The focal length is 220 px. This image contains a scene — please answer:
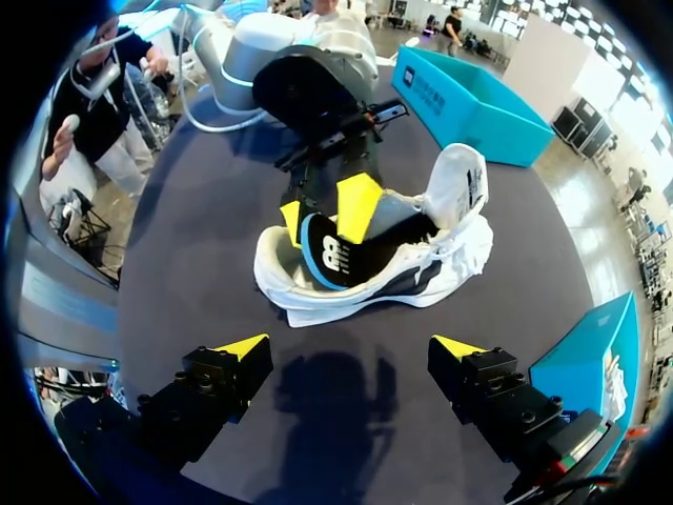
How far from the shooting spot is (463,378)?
0.071 m

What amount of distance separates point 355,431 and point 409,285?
178 mm

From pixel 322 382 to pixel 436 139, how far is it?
0.476m

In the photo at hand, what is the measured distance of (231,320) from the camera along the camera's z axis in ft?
0.764

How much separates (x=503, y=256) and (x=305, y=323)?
12.40 inches

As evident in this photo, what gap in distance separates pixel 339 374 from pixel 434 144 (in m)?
0.440

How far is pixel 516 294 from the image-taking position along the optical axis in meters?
0.276

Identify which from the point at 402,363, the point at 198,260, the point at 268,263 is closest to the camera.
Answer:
the point at 268,263

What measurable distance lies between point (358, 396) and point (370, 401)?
16 millimetres

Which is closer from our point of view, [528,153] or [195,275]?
[195,275]

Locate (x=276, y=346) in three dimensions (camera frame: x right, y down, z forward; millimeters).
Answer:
(-86, 100, 228)

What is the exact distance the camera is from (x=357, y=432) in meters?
0.194

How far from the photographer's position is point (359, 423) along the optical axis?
20.0 centimetres

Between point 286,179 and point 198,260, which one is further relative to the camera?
point 286,179

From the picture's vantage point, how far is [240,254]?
0.267 m

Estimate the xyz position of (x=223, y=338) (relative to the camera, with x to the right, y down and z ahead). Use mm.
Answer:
(-154, 96, 223)

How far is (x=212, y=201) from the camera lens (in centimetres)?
29.6

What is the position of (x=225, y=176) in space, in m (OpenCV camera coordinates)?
(-0.216, -0.142, 0.318)

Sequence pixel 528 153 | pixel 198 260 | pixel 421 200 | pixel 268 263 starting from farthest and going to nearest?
pixel 528 153 → pixel 198 260 → pixel 421 200 → pixel 268 263

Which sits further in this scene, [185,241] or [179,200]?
[179,200]

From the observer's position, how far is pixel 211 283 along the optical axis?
24.7cm

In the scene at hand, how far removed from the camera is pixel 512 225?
12.93 inches

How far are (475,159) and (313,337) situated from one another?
23.4 centimetres
